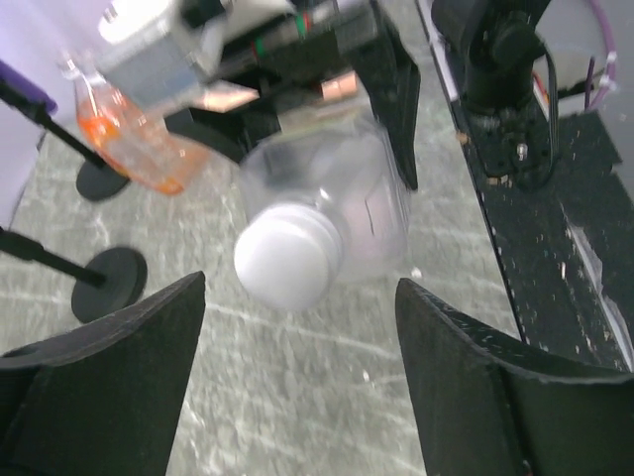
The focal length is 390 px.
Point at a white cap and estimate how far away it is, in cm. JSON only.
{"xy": [289, 252], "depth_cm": 14.2}
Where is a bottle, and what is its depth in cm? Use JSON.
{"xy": [133, 141], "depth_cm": 44.3}
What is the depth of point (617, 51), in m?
0.397
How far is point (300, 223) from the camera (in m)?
0.143
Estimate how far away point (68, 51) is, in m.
0.642
